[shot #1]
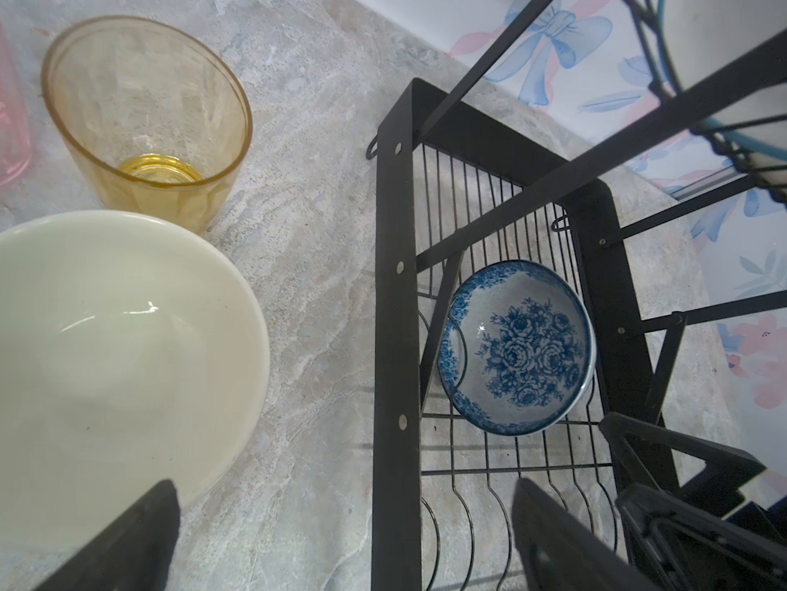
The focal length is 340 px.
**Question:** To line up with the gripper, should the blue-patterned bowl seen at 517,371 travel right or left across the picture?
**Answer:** left

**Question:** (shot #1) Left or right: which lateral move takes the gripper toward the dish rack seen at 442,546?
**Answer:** right

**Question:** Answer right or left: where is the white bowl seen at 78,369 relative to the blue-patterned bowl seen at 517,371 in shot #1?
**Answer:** left

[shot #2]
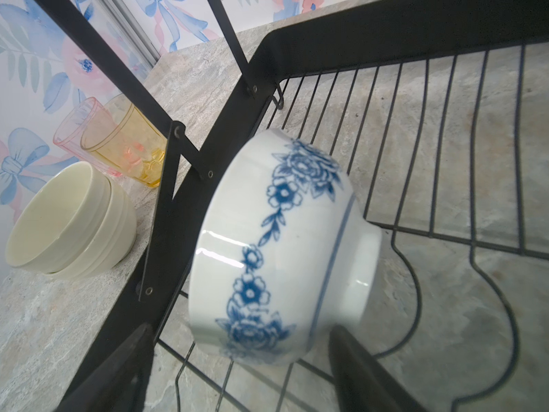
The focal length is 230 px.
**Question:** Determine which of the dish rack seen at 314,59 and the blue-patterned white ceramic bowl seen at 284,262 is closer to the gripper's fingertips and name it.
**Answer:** blue-patterned white ceramic bowl

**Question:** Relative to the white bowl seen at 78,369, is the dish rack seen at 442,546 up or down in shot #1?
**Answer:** down

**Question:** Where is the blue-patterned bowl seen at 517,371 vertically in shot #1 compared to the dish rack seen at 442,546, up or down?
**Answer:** up

